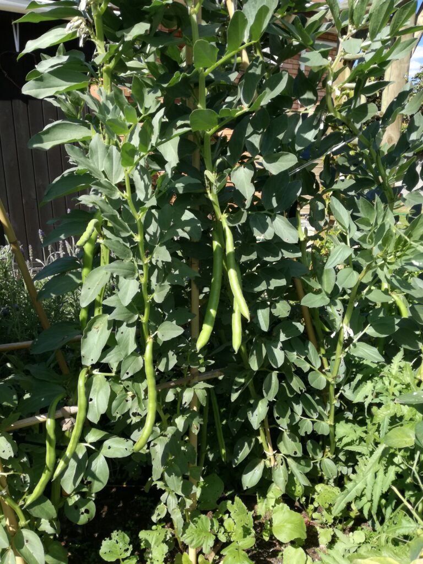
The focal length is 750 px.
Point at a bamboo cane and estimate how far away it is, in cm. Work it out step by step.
Location: (74, 408)
Endpoints: (4, 429), (221, 372)
Size in the image = sqrt((221 - 4)**2 + (429 - 372)**2) = 224 px
Physical size ~ 39.0 cm
Distance = focal length * physical size / size in the image = 750 * 39.0 / 224 = 130.6 cm
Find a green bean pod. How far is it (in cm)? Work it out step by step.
Location: (212, 292)
Endpoints: (201, 348), (215, 226)
Size in the image = sqrt((215 - 201)**2 + (348 - 226)**2) = 123 px
Physical size ~ 20.5 cm
Distance = focal length * physical size / size in the image = 750 * 20.5 / 123 = 125.0 cm
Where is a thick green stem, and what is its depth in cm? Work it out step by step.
Location: (339, 359)
Endpoints: (331, 454), (365, 268)
Size in the image = sqrt((365 - 331)**2 + (454 - 268)**2) = 189 px
Physical size ~ 36.8 cm
Distance = focal length * physical size / size in the image = 750 * 36.8 / 189 = 146.0 cm
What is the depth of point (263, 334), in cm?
146.3
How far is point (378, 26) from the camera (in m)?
1.268
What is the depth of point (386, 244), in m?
1.312
